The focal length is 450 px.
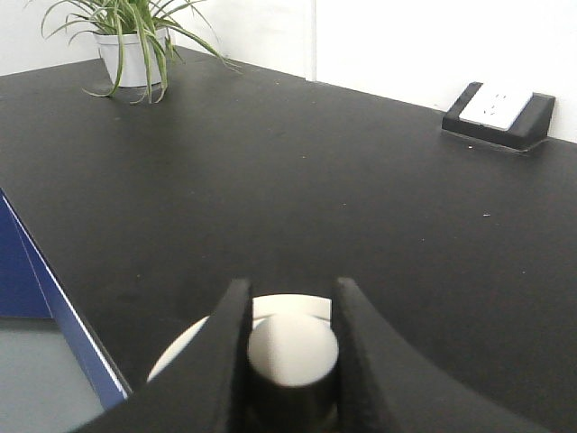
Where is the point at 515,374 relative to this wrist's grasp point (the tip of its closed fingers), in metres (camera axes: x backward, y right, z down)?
(-0.233, 0.177, 0.108)

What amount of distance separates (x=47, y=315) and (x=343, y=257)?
1.300 m

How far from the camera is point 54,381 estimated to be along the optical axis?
1290mm

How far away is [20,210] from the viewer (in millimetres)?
625

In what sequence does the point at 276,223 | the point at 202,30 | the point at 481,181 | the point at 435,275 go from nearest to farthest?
the point at 435,275
the point at 276,223
the point at 481,181
the point at 202,30

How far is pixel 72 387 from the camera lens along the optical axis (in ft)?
4.170

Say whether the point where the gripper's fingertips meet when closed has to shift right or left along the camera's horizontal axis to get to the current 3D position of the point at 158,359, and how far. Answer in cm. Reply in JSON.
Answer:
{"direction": "left", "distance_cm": 11.3}

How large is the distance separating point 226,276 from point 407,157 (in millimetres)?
382

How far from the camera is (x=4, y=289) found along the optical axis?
1.381m

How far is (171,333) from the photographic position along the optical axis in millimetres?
408

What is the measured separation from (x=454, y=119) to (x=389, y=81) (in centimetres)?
24.0

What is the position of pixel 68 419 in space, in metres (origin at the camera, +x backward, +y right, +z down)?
(-1.185, -0.584, 0.582)

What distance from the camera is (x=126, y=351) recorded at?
0.393 metres

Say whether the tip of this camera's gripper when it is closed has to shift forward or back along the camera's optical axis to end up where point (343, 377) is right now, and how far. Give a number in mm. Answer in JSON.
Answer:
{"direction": "back", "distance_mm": 20}

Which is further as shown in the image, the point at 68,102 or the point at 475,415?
the point at 68,102

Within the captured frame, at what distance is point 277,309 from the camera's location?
0.174 metres

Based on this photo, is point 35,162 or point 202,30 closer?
point 35,162

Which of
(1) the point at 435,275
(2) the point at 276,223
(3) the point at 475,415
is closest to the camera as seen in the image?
(3) the point at 475,415

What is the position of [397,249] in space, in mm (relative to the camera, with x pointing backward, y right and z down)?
(-503, 121, 55)

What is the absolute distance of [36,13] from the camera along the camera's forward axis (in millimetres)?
1354

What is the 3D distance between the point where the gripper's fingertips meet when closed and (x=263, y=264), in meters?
0.372

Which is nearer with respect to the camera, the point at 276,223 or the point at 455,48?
the point at 276,223

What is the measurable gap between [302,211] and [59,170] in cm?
42.7

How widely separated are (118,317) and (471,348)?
0.321 m

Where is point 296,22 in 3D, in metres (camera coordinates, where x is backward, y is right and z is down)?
(-1.138, 0.017, -0.454)

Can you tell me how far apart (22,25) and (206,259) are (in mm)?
1241

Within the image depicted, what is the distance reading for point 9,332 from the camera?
1.454 m
